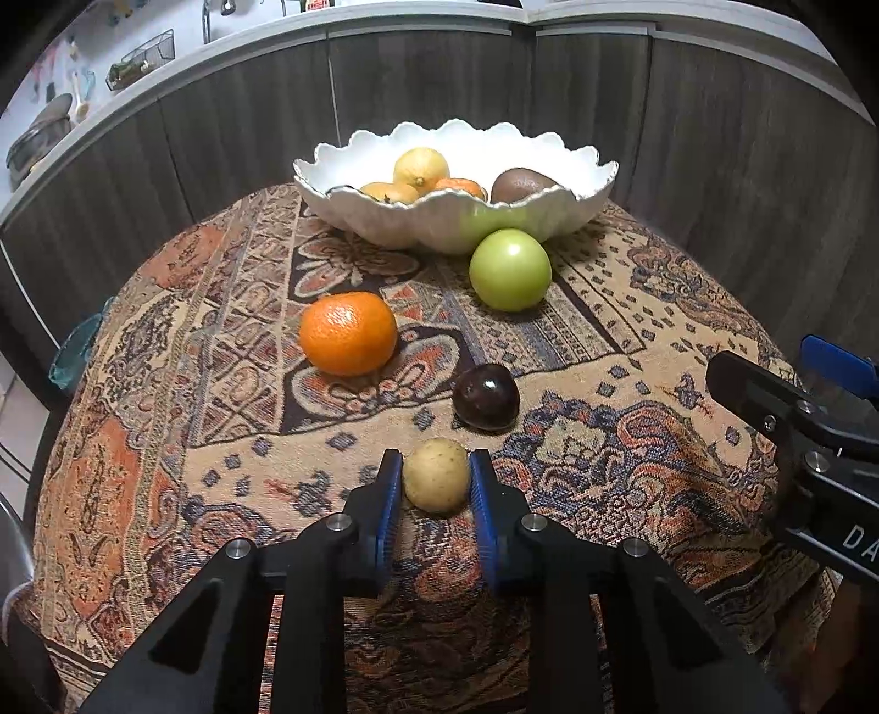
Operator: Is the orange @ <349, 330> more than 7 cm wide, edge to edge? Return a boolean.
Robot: False
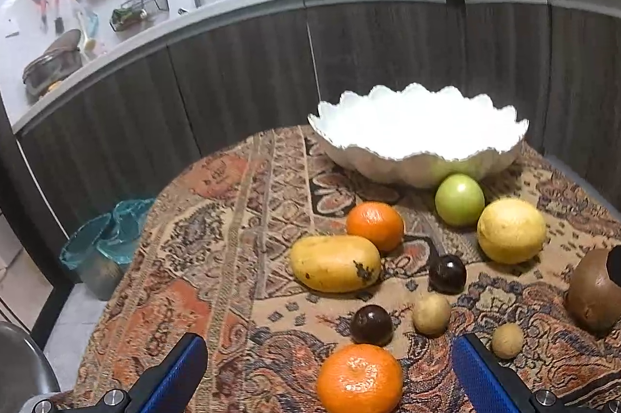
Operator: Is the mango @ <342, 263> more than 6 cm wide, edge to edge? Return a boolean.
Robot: False
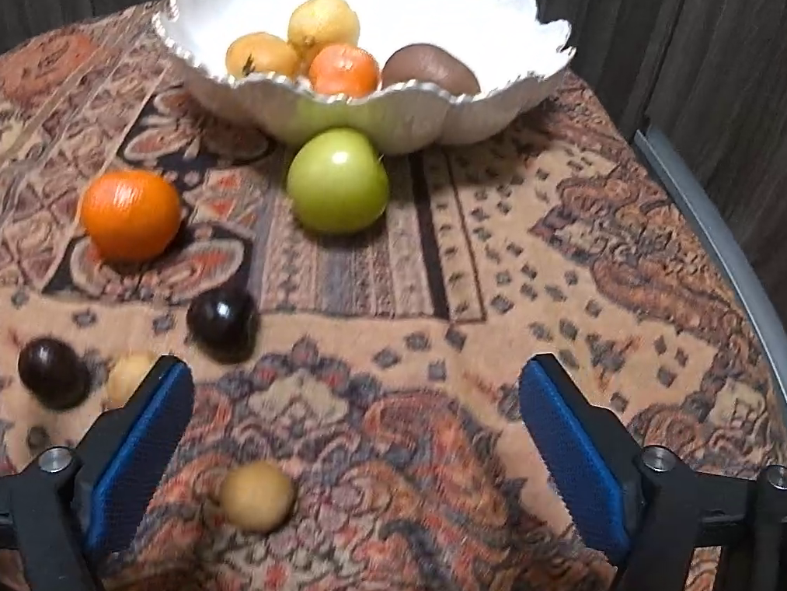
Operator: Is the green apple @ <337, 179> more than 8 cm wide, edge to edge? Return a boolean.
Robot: False
